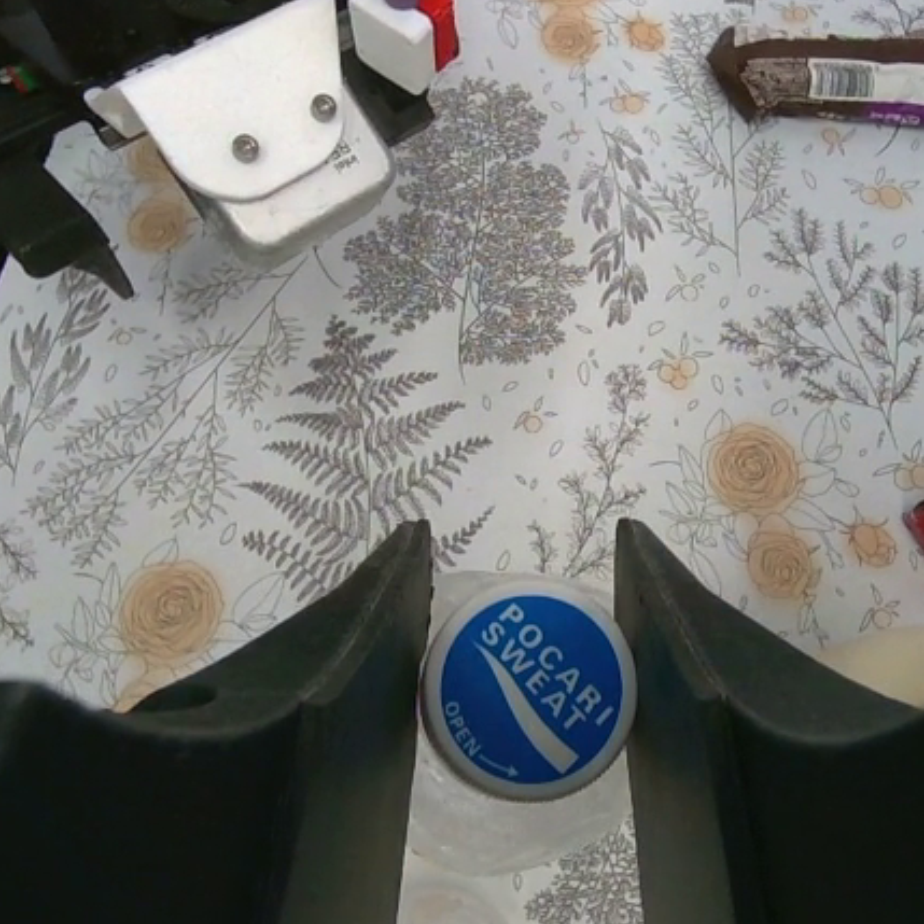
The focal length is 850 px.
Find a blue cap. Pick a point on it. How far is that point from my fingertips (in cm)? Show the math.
Where the fingertips would meet: pixel (524, 542), depth ~ 14.9 cm
Blue cap: pixel (528, 681), depth ~ 10.9 cm
Forward = object depth - fingertip depth = 10.9 - 14.9 = -4.0 cm
Right of the fingertips ~ 0.1 cm
Down from the fingertips ~ 1.3 cm
Total distance = sqrt(forward**2 + right**2 + down**2) = sqrt((-4.0)**2 + 0.1**2 + 1.3**2) = 4.2 cm
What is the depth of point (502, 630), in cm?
11.1
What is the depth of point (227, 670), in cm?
8.4
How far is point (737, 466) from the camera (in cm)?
35.0
